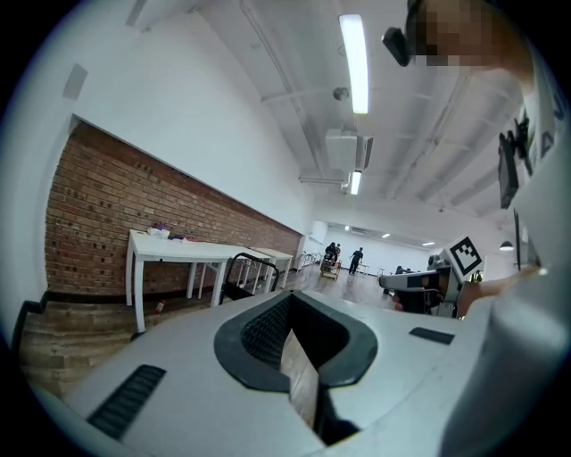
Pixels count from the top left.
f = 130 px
Given 5 m, is the spot at (260, 240) nearer the camera than that?
Answer: Yes.
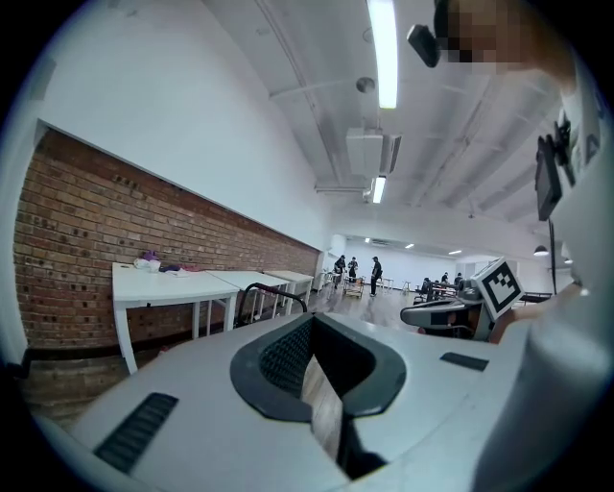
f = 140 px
Given 0.7 m, is the spot at (215, 214) nearer the camera than that?
Answer: No.
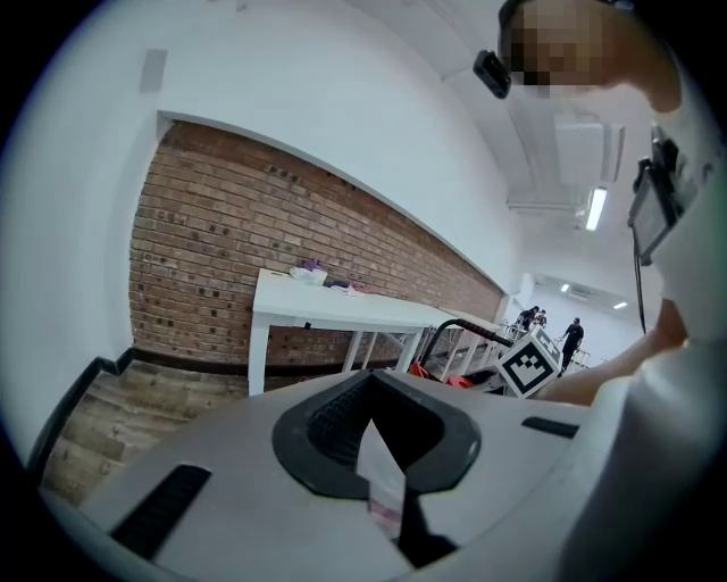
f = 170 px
Given 2 m, is the spot at (356, 190) nearer the camera than that?
Answer: Yes.
